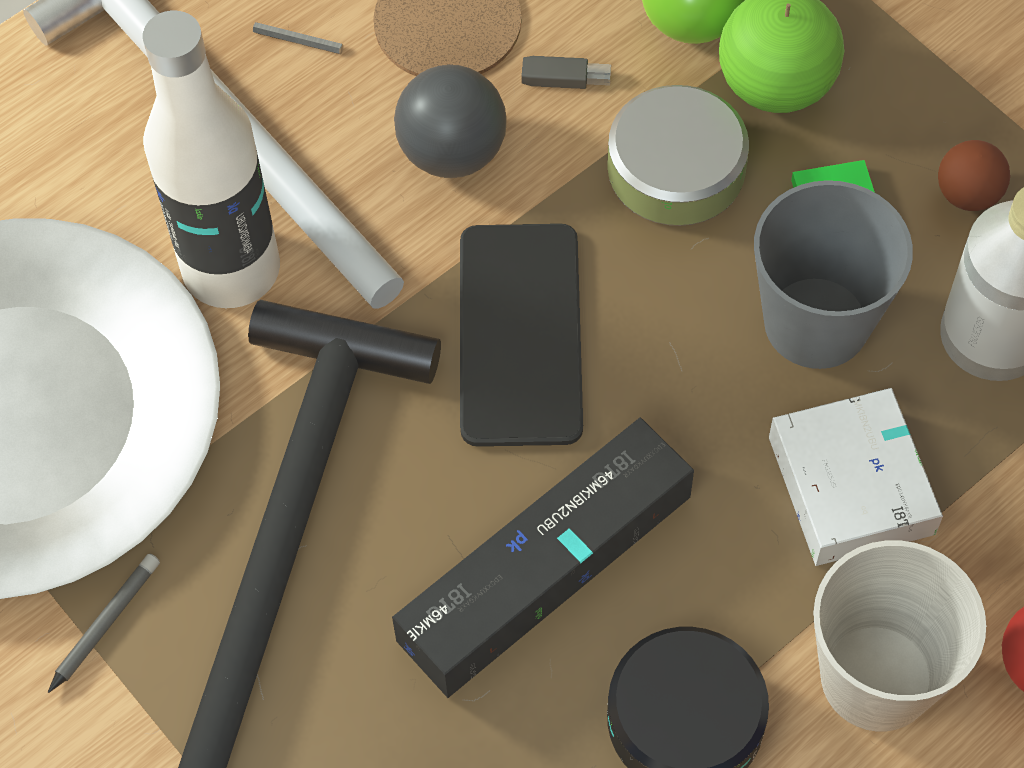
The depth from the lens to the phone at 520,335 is 1.28 m.
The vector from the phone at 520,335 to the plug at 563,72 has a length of 0.19 m.
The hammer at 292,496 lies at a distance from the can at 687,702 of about 0.25 m.
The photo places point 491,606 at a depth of 1.17 m.
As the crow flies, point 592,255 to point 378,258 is 0.13 m.
